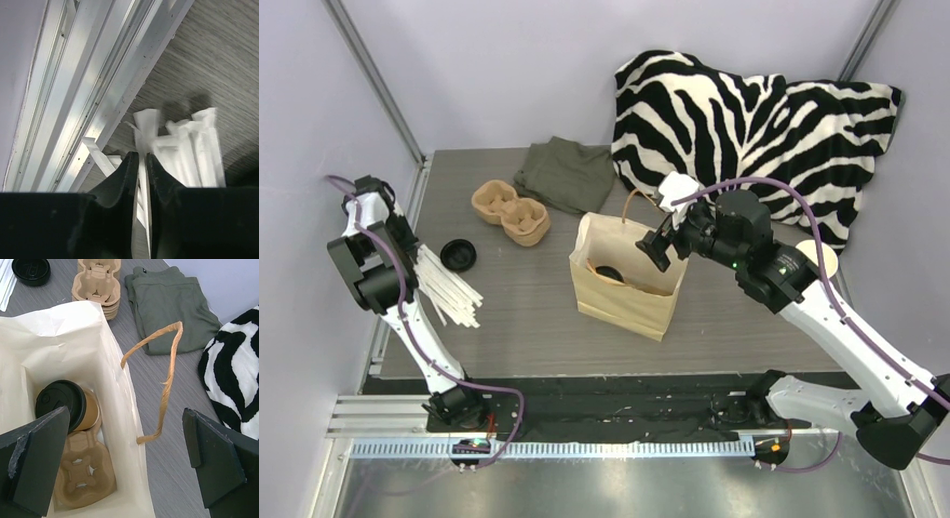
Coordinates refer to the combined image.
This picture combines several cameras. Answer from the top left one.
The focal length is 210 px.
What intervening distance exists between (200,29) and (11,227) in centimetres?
11.0

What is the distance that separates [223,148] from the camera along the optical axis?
150 millimetres

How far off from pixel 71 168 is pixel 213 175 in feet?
0.388

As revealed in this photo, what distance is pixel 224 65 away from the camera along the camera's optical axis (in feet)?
0.370

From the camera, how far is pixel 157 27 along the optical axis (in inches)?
4.20

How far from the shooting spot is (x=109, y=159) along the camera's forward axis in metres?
0.165

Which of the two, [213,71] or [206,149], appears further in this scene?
[206,149]

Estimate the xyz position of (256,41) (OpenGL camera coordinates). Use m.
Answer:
(0.065, 0.045, -0.103)

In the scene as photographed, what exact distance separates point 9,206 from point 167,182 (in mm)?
66

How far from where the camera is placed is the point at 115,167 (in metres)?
0.167

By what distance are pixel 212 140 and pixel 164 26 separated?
7.9 cm

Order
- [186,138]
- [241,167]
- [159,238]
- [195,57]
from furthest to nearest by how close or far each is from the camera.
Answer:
1. [241,167]
2. [186,138]
3. [195,57]
4. [159,238]

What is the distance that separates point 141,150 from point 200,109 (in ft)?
0.163

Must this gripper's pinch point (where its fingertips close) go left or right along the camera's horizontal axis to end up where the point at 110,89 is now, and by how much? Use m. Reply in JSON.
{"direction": "left", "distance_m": 0.020}

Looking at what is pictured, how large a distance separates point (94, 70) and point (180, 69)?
0.169 feet

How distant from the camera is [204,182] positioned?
0.495 ft

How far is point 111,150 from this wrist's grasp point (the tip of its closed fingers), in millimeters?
25

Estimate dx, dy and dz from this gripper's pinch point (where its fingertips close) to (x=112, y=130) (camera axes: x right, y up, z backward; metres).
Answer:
(-0.021, 0.018, -0.003)

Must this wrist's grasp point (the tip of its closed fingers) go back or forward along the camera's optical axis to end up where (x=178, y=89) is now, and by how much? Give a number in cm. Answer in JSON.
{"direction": "back", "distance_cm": 2.4}

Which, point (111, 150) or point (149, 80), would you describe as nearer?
point (149, 80)

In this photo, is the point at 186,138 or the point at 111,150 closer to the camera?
the point at 186,138

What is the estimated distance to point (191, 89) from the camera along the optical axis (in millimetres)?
124

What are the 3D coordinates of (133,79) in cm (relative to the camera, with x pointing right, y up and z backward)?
(0.3, 3.0, -12.6)

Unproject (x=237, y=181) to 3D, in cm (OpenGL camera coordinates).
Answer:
(9.1, -4.4, -17.1)

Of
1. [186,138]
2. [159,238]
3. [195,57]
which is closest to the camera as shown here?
[159,238]

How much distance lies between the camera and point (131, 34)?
0.369 feet

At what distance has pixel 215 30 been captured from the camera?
0.103m
